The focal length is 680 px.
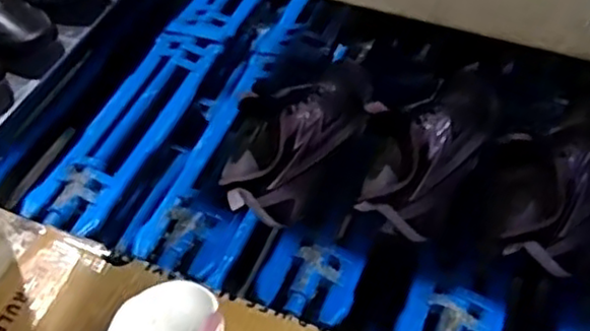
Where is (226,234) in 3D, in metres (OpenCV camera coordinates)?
(-0.073, 0.073, 0.711)

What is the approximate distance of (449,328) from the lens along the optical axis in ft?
2.101

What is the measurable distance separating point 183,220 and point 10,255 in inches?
7.13

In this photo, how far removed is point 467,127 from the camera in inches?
30.60

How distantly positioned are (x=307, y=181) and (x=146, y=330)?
0.872 ft

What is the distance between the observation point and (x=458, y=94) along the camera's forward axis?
83.2cm

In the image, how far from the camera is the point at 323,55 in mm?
927

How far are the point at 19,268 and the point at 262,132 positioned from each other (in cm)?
28.1

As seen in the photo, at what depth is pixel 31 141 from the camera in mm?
809

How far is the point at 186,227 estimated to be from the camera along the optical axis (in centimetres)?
70.3

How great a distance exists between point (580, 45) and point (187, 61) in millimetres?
602

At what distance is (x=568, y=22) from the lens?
386mm

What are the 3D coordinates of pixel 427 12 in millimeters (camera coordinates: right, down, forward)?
(72, -84, 406)

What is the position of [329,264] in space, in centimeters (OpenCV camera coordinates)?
(3.3, 10.0, 68.7)

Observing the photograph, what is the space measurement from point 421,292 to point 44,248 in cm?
37.0

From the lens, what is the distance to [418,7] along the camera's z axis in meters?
0.405

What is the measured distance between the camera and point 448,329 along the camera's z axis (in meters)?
0.640

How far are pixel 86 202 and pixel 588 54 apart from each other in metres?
0.528
